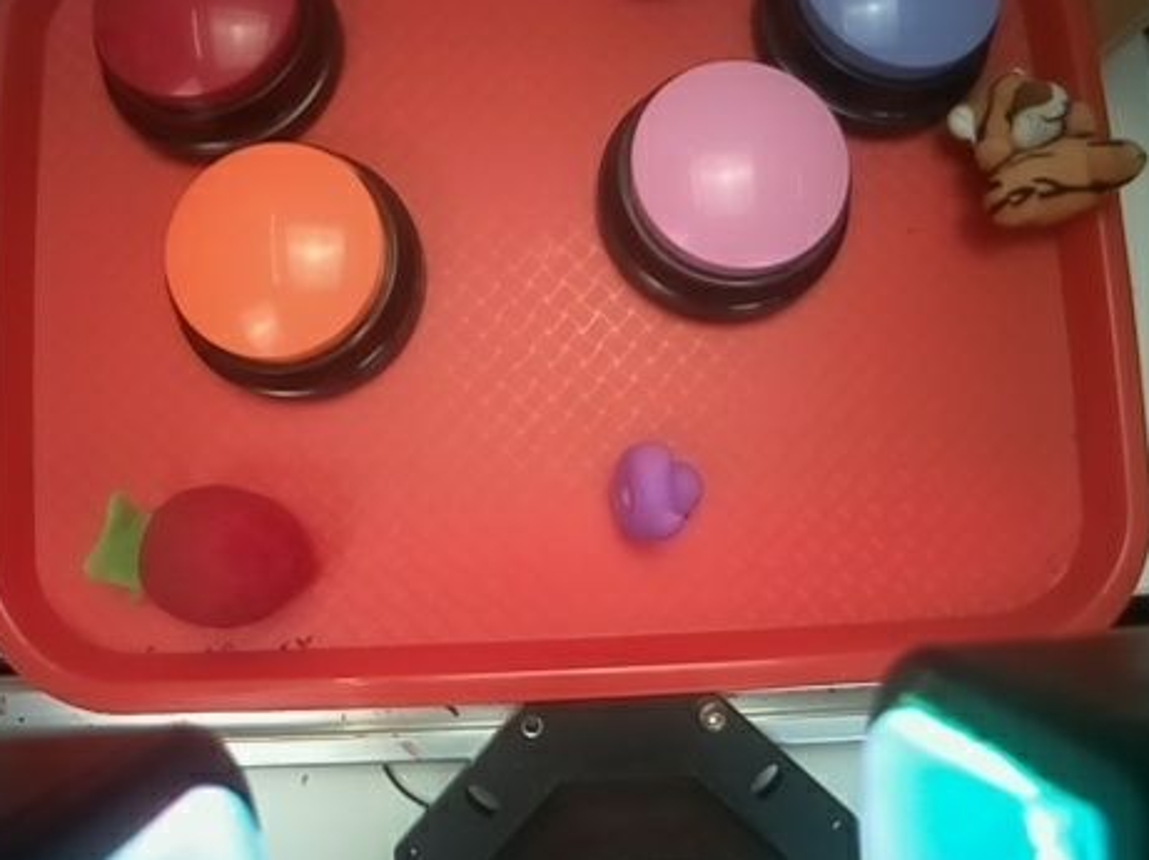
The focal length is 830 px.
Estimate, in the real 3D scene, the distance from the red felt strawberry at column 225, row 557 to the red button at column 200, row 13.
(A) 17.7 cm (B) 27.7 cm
(A)
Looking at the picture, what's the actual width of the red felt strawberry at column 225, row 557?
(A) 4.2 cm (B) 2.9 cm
(A)
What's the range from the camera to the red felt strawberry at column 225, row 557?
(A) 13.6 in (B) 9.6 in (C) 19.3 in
(B)
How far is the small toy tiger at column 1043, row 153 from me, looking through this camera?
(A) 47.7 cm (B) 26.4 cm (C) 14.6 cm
(B)
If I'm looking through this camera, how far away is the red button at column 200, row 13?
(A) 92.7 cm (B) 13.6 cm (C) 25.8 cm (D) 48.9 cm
(C)
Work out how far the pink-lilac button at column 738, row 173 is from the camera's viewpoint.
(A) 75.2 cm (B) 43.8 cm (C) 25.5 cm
(C)
